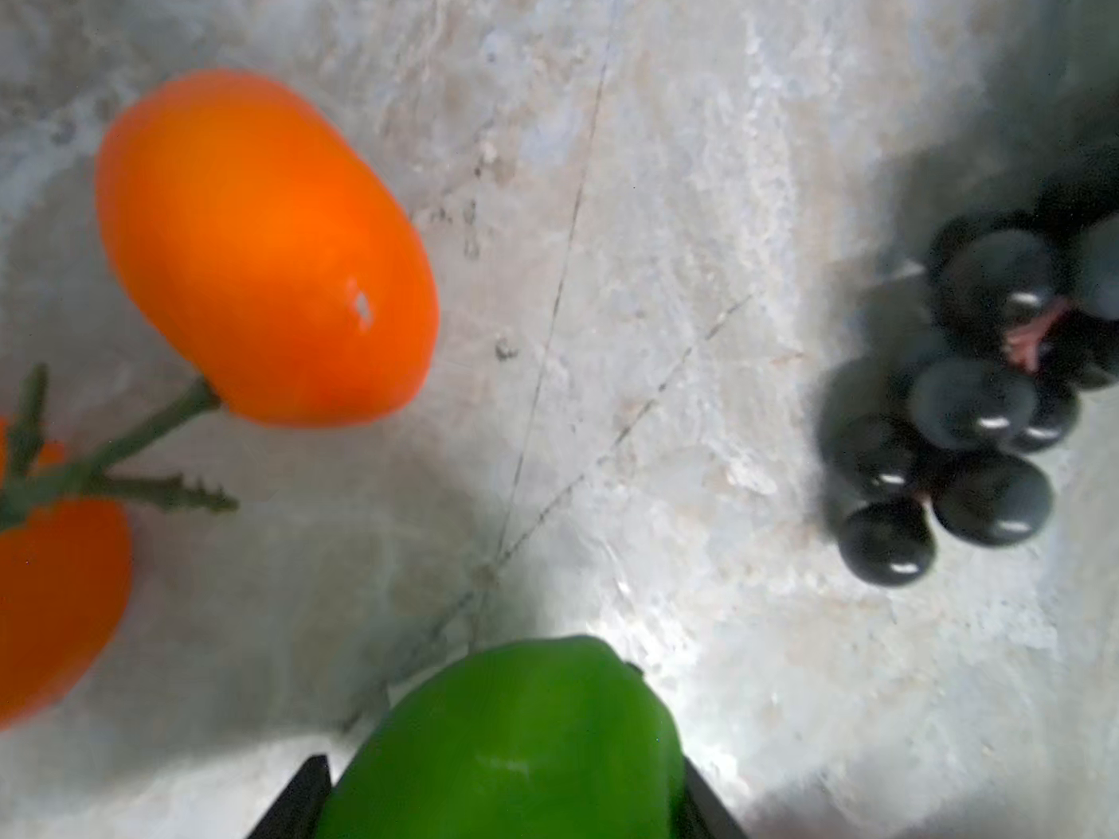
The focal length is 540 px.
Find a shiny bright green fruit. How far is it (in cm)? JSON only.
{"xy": [499, 813], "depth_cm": 6.1}
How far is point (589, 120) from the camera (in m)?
0.102
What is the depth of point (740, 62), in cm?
10.8
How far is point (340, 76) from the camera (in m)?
0.090
